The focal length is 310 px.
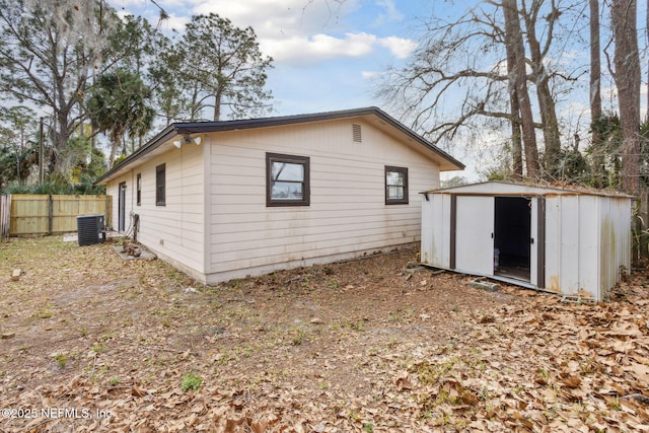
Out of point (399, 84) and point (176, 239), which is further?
point (399, 84)

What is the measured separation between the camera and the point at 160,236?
7.85 metres

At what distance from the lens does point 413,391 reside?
258 centimetres

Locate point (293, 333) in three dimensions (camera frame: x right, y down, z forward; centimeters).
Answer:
(-38, 143, 379)

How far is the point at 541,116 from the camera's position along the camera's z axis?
10.0m

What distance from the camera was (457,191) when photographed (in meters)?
6.35

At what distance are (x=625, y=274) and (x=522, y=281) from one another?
2.21 metres

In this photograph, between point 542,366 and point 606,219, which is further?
point 606,219

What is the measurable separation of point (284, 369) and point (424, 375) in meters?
1.29

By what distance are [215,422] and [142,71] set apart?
21554mm

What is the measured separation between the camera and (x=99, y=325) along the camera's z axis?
3.96 m

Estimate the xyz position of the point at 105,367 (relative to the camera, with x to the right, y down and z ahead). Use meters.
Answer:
(-2.09, 1.45, 2.95)

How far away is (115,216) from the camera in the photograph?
48.0 ft

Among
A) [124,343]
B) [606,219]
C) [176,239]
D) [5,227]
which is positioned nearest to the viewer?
[124,343]

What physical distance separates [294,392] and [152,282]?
14.8 feet

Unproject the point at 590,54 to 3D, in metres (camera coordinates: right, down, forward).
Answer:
(6.90, -4.21, 8.00)

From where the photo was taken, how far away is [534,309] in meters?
4.48

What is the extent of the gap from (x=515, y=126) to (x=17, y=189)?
20.0 m

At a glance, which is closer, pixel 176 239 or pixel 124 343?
pixel 124 343

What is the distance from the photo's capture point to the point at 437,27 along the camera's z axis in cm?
859

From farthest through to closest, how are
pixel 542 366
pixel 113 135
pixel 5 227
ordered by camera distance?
pixel 113 135 > pixel 5 227 > pixel 542 366

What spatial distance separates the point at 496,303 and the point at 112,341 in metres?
5.27

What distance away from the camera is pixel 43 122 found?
1759 centimetres
